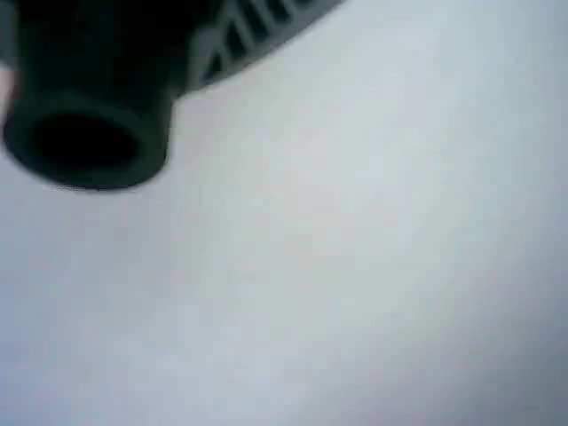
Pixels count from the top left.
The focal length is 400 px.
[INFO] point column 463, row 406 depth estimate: 18.1 cm
